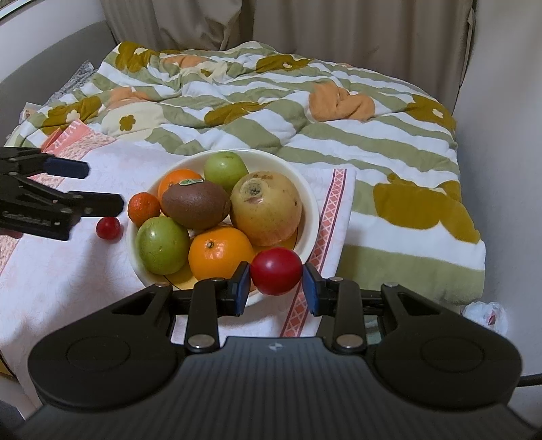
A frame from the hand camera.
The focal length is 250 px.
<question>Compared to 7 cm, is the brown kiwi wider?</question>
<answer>nope</answer>
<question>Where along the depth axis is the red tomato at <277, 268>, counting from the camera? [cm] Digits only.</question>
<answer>13.4</answer>
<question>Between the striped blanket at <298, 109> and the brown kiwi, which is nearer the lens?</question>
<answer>brown kiwi</answer>
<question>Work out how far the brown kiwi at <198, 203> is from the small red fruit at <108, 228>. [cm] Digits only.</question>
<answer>15.1</answer>
